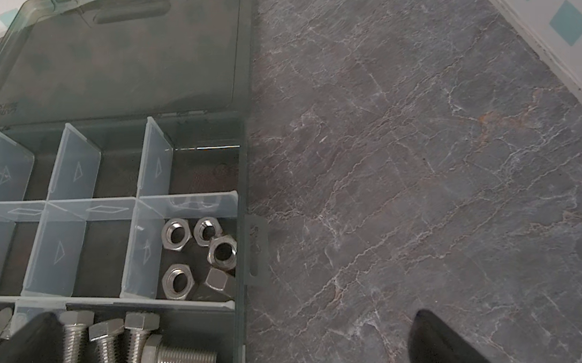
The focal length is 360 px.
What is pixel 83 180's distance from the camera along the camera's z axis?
293 millimetres

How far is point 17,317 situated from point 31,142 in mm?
153

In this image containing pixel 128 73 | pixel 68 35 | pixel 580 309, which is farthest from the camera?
pixel 68 35

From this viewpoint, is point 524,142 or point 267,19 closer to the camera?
point 524,142

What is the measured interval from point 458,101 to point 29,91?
0.422 metres

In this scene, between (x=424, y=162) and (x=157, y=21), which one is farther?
(x=157, y=21)

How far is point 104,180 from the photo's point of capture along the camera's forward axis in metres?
0.312

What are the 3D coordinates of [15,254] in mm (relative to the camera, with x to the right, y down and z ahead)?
(-243, 61, 294)

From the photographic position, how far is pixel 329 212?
29.7 centimetres

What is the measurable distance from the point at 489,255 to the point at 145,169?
250mm

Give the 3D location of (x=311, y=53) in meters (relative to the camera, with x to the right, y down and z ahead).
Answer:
(0.019, -0.119, 0.350)

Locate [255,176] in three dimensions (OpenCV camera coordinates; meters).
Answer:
(-0.032, -0.006, 0.310)

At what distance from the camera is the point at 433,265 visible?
0.924 feet

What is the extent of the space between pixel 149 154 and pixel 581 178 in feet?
1.040

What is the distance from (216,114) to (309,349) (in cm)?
17.2

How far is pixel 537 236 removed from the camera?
0.935 ft

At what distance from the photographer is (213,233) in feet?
0.965

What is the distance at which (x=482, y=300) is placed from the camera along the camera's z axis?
0.273m

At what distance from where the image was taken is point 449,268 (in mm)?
280

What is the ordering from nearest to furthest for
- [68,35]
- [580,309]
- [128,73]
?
[580,309]
[128,73]
[68,35]

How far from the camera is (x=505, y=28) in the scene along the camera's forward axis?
34.5 centimetres

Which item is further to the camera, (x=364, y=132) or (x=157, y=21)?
(x=157, y=21)

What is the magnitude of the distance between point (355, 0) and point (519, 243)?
247mm
